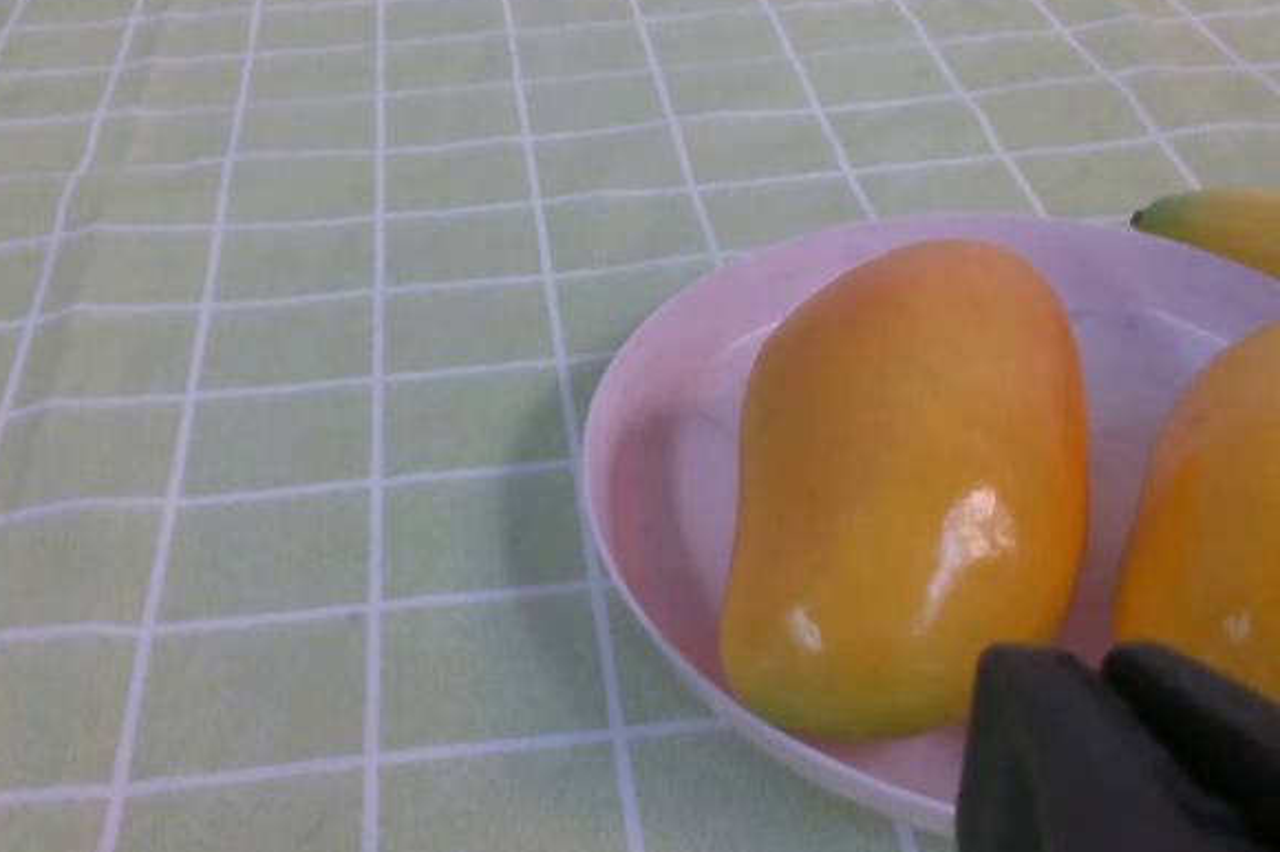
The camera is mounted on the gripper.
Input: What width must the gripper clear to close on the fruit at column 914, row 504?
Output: 6.3 centimeters
